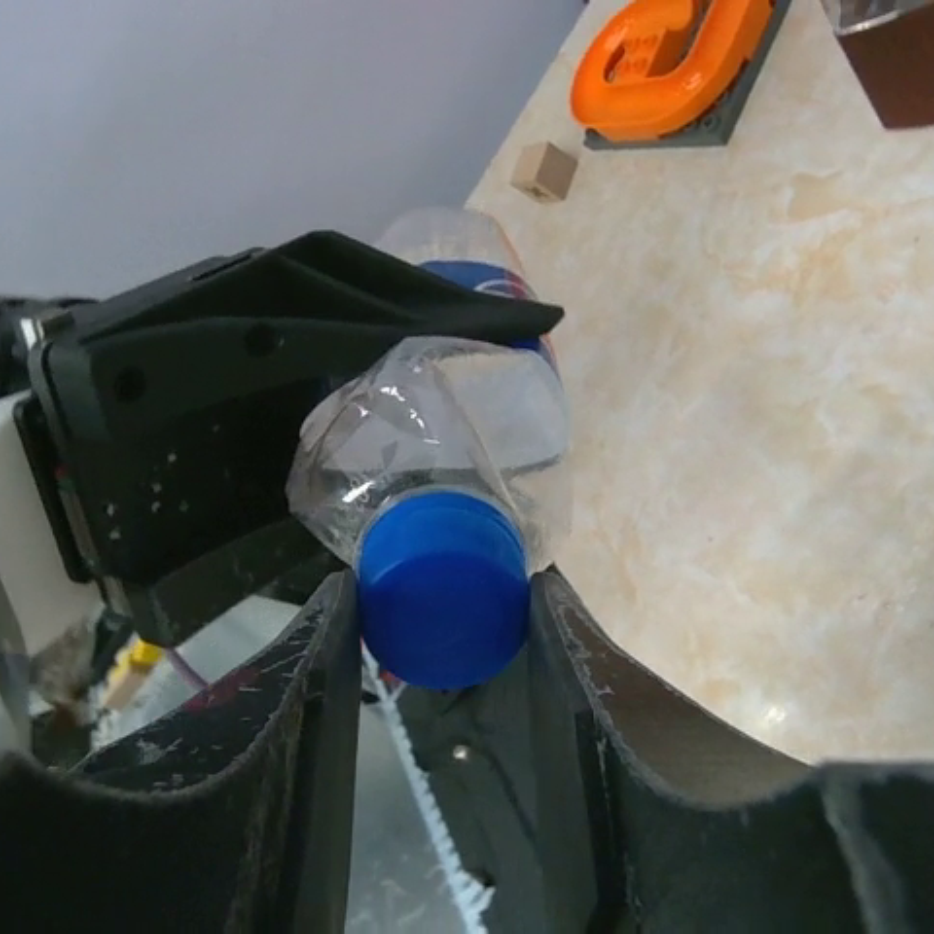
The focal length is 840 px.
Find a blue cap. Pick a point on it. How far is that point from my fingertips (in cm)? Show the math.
Where the fingertips would meet: at (450, 589), depth ~ 14.9 cm
Blue cap: at (440, 553), depth ~ 13.7 cm
Forward = object depth - fingertip depth = 13.7 - 14.9 = -1.2 cm
Right of the fingertips ~ -0.1 cm
Down from the fingertips ~ -0.7 cm
Total distance = sqrt(forward**2 + right**2 + down**2) = sqrt((-1.2)**2 + (-0.1)**2 + (-0.7)**2) = 1.4 cm
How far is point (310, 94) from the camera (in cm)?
67.5
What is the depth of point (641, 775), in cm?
6.7
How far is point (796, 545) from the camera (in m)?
0.380
